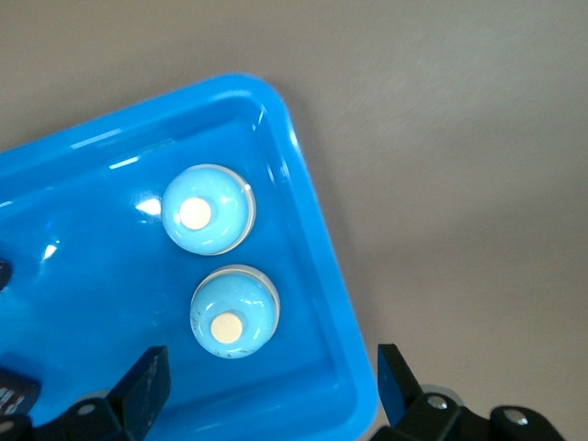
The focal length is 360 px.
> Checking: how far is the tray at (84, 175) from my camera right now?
0.260 metres
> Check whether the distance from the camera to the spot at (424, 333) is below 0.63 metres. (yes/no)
yes
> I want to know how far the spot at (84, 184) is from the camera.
0.262 metres
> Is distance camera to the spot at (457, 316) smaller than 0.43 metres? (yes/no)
yes
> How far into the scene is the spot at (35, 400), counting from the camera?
0.273 metres
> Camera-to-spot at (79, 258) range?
0.268 metres
